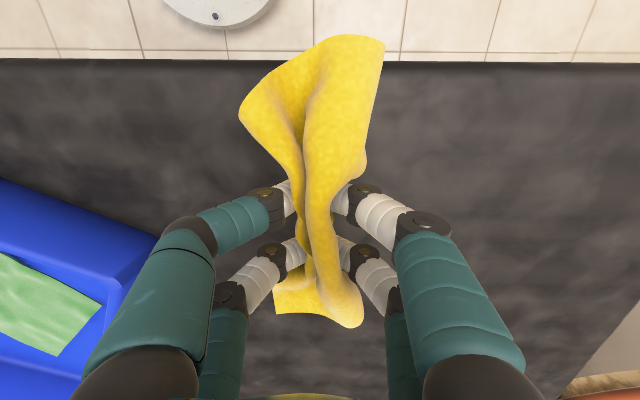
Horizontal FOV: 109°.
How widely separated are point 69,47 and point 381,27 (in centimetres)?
108.1

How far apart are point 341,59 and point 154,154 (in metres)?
0.175

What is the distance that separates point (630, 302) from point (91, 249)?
1.765 feet

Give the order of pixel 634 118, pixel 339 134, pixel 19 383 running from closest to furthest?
1. pixel 339 134
2. pixel 634 118
3. pixel 19 383

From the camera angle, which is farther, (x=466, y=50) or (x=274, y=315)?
(x=466, y=50)

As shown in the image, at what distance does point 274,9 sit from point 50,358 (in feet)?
3.175

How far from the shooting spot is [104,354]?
0.130 ft

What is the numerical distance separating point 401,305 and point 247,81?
171mm

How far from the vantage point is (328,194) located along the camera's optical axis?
100 millimetres

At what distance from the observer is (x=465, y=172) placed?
0.195 metres

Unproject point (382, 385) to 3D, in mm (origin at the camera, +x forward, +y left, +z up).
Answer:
(335, -91, -269)

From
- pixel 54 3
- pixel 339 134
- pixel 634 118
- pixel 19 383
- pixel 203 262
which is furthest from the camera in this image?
pixel 54 3

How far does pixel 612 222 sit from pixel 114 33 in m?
1.272

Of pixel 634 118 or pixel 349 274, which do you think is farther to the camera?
pixel 634 118

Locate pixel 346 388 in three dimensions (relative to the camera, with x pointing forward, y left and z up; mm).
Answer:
(339, -39, -277)

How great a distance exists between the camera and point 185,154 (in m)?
0.191

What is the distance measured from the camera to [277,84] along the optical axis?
107mm

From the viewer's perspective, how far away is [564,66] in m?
0.166

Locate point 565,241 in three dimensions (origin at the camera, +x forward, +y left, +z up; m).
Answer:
(0.224, -0.238, -0.040)

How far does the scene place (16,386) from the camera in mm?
291

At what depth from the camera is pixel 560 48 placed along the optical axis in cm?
79.2

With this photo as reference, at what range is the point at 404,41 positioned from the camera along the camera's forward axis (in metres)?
0.788

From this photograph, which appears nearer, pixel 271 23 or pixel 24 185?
pixel 24 185
